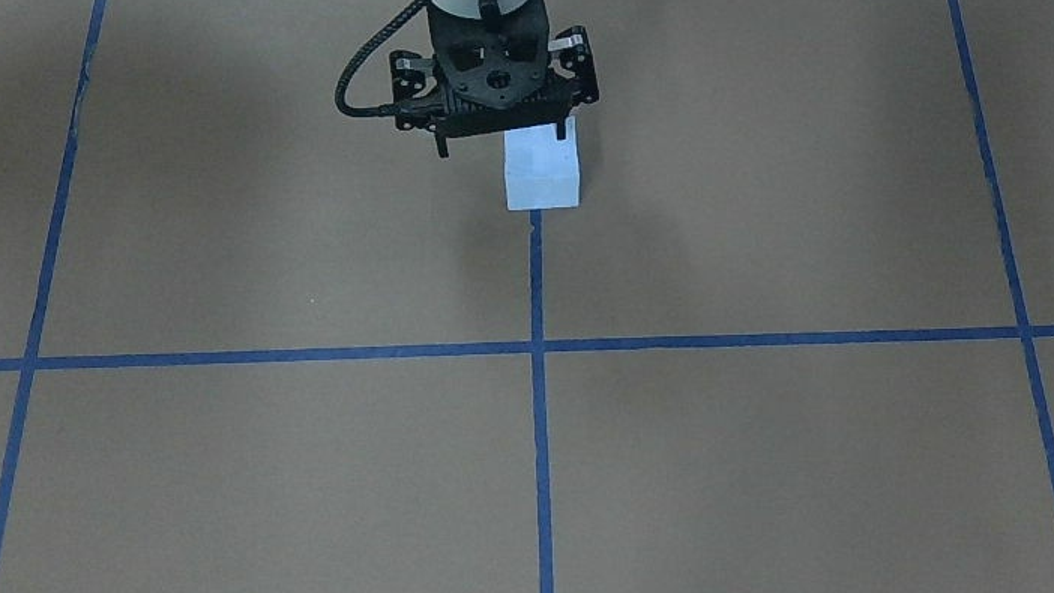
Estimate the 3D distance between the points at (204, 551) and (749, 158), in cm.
53.8
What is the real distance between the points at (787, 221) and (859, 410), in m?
0.170
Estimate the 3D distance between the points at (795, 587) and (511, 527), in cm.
21.5
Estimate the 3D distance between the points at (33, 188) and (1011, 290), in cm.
82.9
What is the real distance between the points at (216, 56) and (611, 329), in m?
0.434
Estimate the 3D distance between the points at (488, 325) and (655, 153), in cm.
21.1
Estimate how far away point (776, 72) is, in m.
0.959
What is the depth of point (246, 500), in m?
0.777
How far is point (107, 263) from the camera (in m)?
0.845
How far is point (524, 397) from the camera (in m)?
0.815
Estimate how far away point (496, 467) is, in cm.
79.2
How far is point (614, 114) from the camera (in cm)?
92.4
